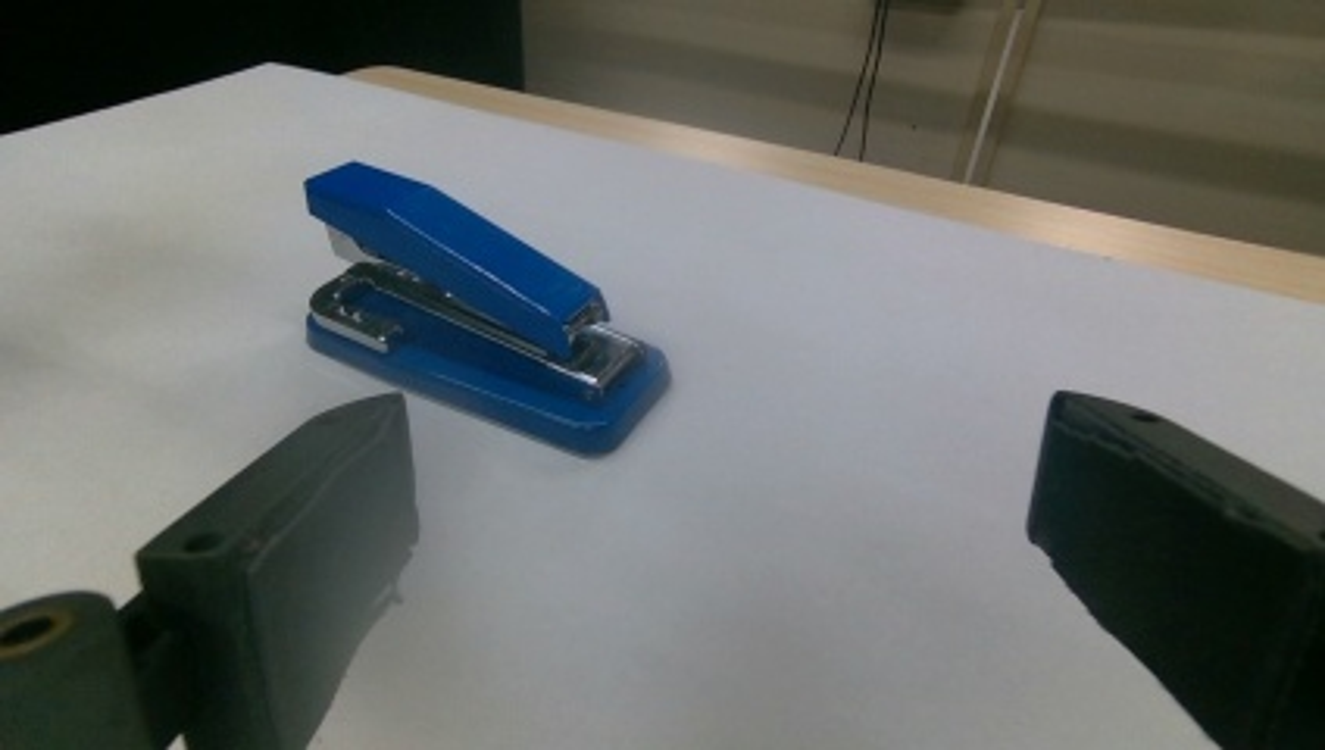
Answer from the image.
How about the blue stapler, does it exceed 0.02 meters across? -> yes
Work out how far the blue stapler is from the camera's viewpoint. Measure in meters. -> 0.228 meters
